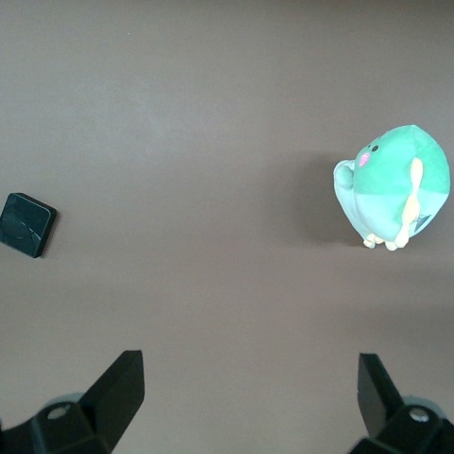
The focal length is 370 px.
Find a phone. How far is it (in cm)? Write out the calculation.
Location: (25, 224)
Edges: (15, 248), (35, 199)
Apparent span = √((35 − 15)² + (248 − 199)²) = 53 px
Real span ≈ 8.5 cm
Distance = focal length × real span / apparent span = 370 × 8.5 / 53 = 59.3 cm
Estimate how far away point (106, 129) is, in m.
0.555
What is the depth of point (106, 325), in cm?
59.5
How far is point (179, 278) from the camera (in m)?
0.580
